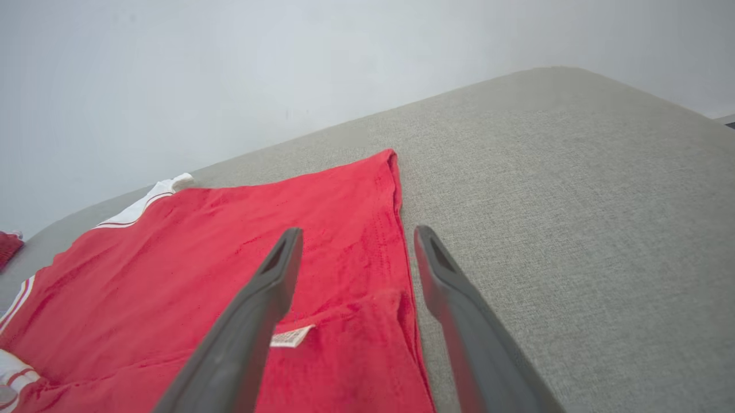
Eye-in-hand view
1. When you look at this picture and think about how far things are from the camera, which would you say is nearer, the label at pixel (292, 336) or the surface at (249, 246)?
label at pixel (292, 336)
2. Determine the distance from the label at pixel (292, 336) to the surface at (246, 182). Measure in centimeters.
25.6
3. So how far is the surface at (168, 32) from the surface at (134, 241)? Measure in centimeters.
43.9
4. How far does the camera sit from the surface at (246, 182)? Measure in centimeters.
35.1
5. Would the surface at (204, 270) be farther from the viewpoint than the surface at (168, 32)?
no
6. Depth-wise, how much farther is the surface at (134, 19) than the surface at (134, 241)? Measure in centimeters.
18.4
